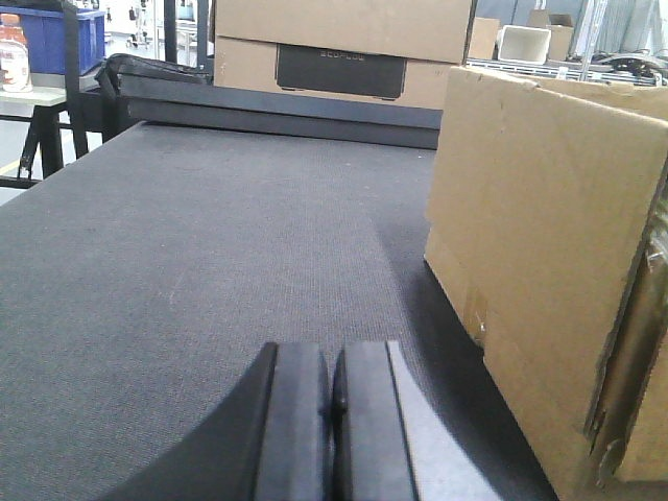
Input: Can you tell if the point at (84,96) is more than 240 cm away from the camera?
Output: No.
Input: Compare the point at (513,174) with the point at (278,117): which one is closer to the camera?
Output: The point at (513,174).
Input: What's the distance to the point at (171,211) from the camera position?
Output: About 59.6 cm.
